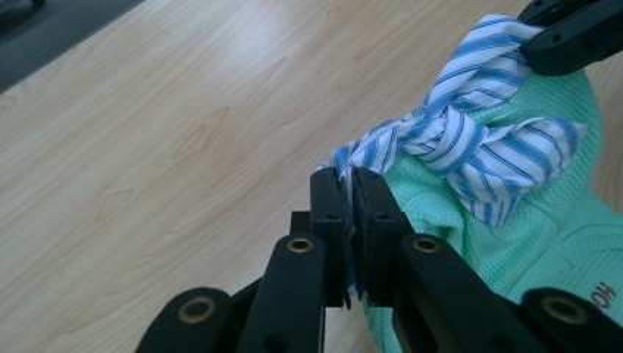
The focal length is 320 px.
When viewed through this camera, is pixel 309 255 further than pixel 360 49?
No

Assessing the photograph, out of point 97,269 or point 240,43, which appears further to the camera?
point 240,43

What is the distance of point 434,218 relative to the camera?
0.122 m

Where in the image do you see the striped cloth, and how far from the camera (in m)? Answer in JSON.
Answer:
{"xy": [457, 140], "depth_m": 0.100}

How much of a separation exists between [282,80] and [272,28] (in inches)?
2.69

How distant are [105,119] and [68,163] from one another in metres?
0.047

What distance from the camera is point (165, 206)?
0.232m

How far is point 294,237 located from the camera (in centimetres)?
7.4

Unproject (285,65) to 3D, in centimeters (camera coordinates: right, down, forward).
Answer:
(-2.3, -10.0, 28.5)

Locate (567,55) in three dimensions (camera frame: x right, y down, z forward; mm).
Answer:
(93, -44, 114)

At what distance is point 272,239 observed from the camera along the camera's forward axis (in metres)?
0.215

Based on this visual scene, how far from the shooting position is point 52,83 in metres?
0.300

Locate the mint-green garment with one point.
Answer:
(531, 243)

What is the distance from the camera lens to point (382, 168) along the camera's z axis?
101mm

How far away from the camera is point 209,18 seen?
324 mm

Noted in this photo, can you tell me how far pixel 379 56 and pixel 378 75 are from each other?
2.3 cm

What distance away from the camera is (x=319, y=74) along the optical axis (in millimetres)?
277

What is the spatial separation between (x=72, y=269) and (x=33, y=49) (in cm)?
140.6

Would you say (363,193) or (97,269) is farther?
(97,269)
